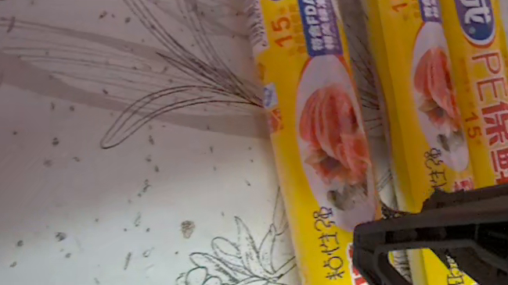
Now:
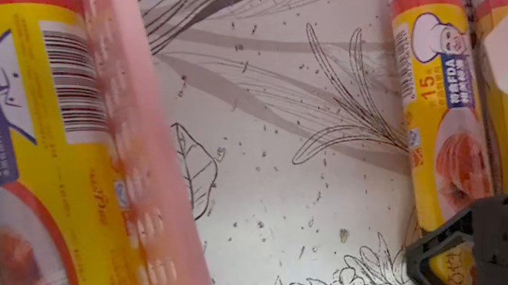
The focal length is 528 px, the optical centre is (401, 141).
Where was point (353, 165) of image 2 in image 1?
[193, 138]
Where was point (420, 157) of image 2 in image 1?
[279, 119]
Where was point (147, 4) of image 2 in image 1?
out of view
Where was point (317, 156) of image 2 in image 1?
[139, 133]
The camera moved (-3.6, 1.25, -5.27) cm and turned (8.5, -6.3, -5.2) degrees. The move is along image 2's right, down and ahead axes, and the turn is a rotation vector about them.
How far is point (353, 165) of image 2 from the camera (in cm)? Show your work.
Match in image 1: (193, 138)
Lens distortion: small
Corrected for the turn = (193, 138) rotated by (-8.5, 6.3, 5.2) degrees = (254, 200)
Shift in x = 254 − 353 = -99 px
Pixels from centre = 254 − 401 = -147 px
Depth = (focal length × move right − pixels from centre × move ahead) / shift = (528 × (-3.6) − (-147) × (-5.27)) / (-99) = (-1900.8 − 774.69) / (-99) = -2675.49 / (-99) = 27.0 cm
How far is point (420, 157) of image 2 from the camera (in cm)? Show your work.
Match in image 1: (279, 119)
Lens distortion: small
Corrected for the turn = (279, 119) rotated by (-8.5, 6.3, 5.2) degrees = (338, 189)
Shift in x = 338 − 420 = -82 px
Pixels from centre = 338 − 401 = -63 px
Depth = (focal length × move right − pixels from centre × move ahead) / shift = (528 × (-3.6) − (-63) × (-5.27)) / (-82) = (-1900.8 − 332.01) / (-82) = -2232.81 / (-82) = 27.2 cm
